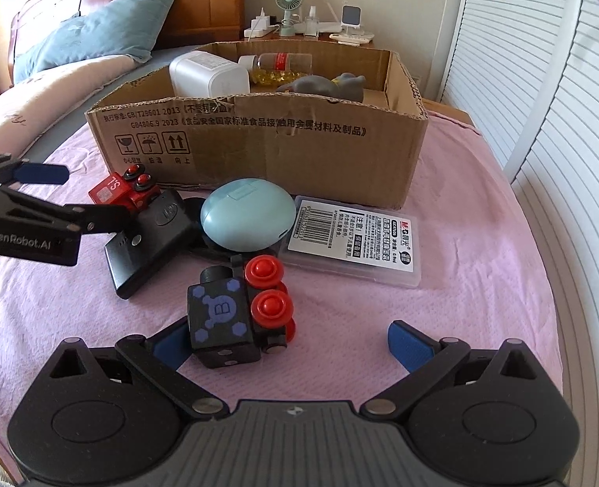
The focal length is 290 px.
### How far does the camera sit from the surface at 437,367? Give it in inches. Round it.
Around 3 in

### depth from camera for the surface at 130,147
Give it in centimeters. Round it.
Around 19 cm

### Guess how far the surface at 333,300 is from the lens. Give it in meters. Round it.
Around 0.16 m

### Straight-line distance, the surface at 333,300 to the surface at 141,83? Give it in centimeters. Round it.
Around 26 cm

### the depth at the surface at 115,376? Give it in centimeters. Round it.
Around 7 cm

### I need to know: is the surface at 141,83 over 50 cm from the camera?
No

